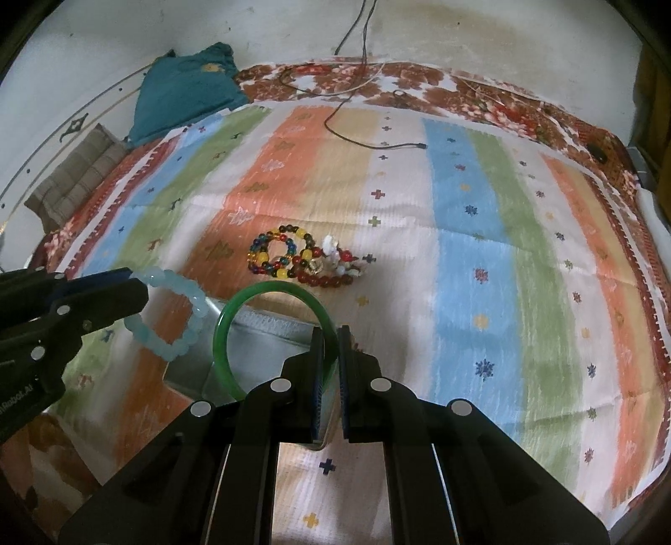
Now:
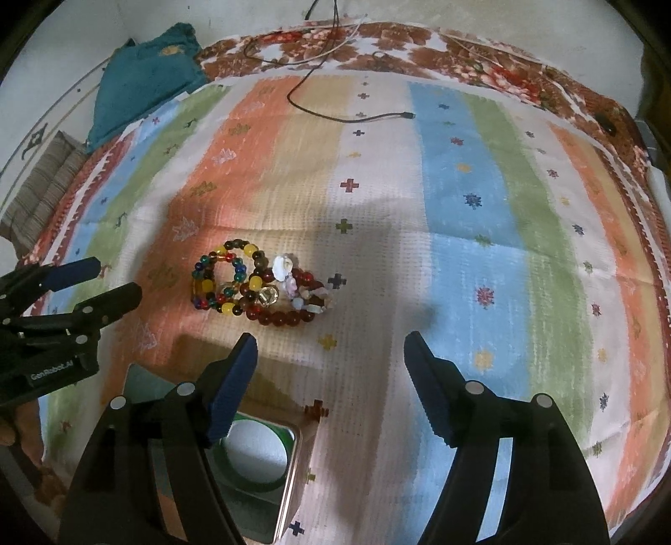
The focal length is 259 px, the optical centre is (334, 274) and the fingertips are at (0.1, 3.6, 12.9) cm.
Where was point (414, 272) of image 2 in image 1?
[427, 255]
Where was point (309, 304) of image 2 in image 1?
[350, 270]
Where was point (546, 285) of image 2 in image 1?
[530, 272]
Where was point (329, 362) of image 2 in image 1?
[363, 315]
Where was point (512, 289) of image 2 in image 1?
[502, 273]
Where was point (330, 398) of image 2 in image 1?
[364, 341]
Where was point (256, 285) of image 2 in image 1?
[308, 256]
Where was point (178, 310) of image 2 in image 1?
[234, 274]
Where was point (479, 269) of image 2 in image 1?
[476, 256]
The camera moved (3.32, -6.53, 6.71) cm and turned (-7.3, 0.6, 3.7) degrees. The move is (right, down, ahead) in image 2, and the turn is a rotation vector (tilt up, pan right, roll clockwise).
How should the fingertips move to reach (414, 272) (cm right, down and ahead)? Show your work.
Same point in image 1: (427, 255)
Lens distortion: small
With the camera's turn undone = (427, 255) rotated by (7.3, -0.6, -3.7) degrees = (423, 215)
Shift in y = 215 - 272 = -57 px
Pixels from centre = 215 - 274 = -59 px
Depth = (focal length × move down - pixels from centre × move ahead) / shift = (259 × (-6.53) - (-59) × 6.71) / (-57) = (-1691.27 - (-395.89)) / (-57) = -1295.38 / (-57) = 22.7 cm
Right of the camera ≈ 7.3 cm
Down from the camera ≈ -0.2 cm
Offset = (right, down, depth) - fingertips = (7.3, -0.2, 22.7) - (0.1, 3.6, 12.9) = (7.2, -3.8, 9.8) cm
Between the fingers? no
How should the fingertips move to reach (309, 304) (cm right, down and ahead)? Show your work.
Same point in image 1: (350, 270)
Lens distortion: small
With the camera's turn undone = (350, 270) rotated by (7.3, -0.6, -3.7) degrees = (346, 236)
Shift in y = 236 - 304 = -68 px
Pixels from centre = 236 - 274 = -38 px
Depth = (focal length × move down - pixels from centre × move ahead) / shift = (259 × (-6.53) - (-38) × 6.71) / (-68) = (-1691.27 - (-254.98)) / (-68) = -1436.29 / (-68) = 21.1 cm
Right of the camera = (x - centre x) × depth / focal length = (309 - 334) × 21.1 / 259 = -2.0 cm
Down from the camera = (y - centre y) × depth / focal length = (304 - 274) × 21.1 / 259 = 2.4 cm
Offset = (right, down, depth) - fingertips = (-2.0, 2.4, 21.1) - (0.1, 3.6, 12.9) = (-2.1, -1.2, 8.2) cm
Between the fingers? no
